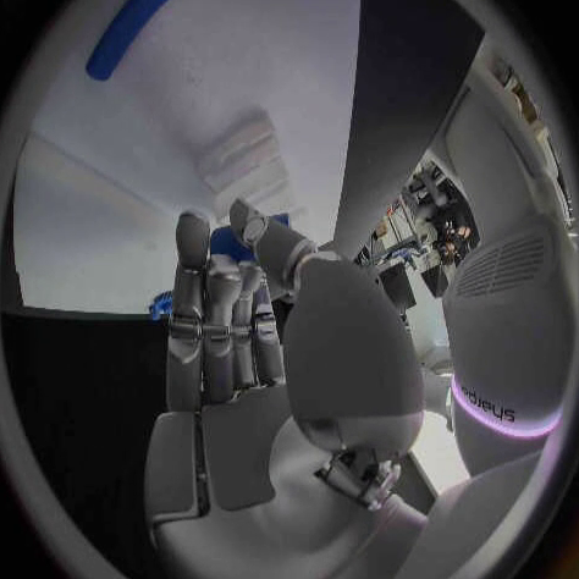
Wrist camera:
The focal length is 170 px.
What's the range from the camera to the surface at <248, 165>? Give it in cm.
11.2 centimetres.
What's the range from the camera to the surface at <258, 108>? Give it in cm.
7.8 centimetres.
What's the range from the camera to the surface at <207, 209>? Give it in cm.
13.3 centimetres.
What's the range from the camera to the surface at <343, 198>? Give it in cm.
22.0 centimetres.
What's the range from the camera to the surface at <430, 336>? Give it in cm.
275.7 centimetres.
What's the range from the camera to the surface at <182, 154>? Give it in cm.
8.1 centimetres.
